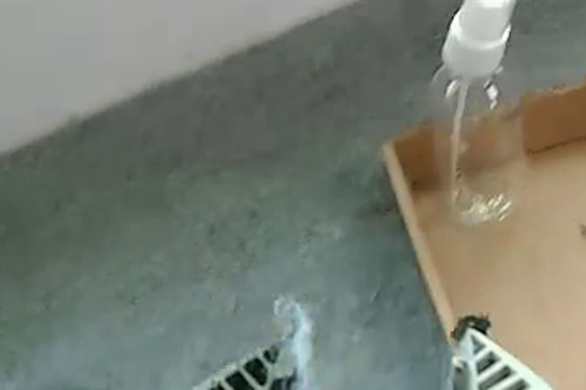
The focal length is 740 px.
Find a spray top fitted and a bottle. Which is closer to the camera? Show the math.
Spray top fitted: pixel (477, 36), depth: about 26.8 cm
Bottle: pixel (480, 154), depth: about 32.5 cm
Comparison: 26.8 < 32.5
Answer: spray top fitted
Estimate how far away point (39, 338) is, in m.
0.393
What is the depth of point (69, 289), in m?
0.407
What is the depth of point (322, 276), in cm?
37.6
